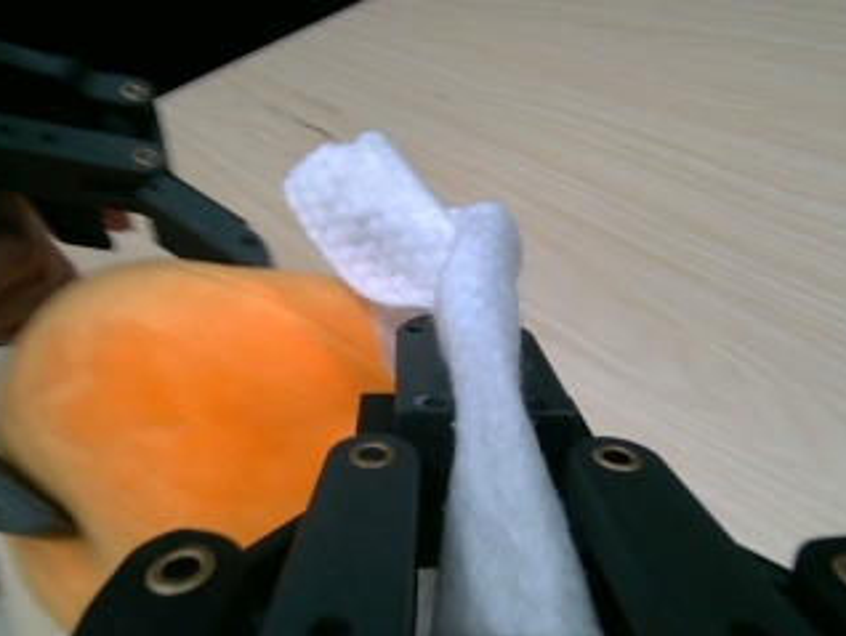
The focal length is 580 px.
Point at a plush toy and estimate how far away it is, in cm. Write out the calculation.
Location: (182, 400)
Endpoints: (29, 476), (373, 314)
Apparent span = √((373 − 29)² + (476 − 314)²) = 380 px
True span ≈ 7.4 cm
Distance = focal length × true span / apparent span = 580 × 7.4 / 380 = 11.3 cm
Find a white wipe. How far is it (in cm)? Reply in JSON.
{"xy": [477, 307], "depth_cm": 8.6}
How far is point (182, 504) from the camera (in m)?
0.099
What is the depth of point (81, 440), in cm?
10.6
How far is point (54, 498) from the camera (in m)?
0.108
